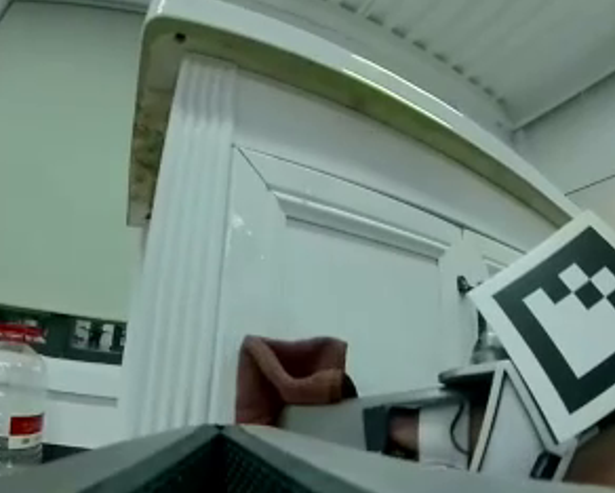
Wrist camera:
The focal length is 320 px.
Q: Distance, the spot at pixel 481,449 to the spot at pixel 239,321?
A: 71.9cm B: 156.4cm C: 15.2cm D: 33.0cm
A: C
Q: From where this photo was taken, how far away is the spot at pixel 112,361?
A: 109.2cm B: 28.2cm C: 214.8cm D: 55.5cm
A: A
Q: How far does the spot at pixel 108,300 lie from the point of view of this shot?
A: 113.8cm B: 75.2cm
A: A
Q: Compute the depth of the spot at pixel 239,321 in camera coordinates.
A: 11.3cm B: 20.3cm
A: B
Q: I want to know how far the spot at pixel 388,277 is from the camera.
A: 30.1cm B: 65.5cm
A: A
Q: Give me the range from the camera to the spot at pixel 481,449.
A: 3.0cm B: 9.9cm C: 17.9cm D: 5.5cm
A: B
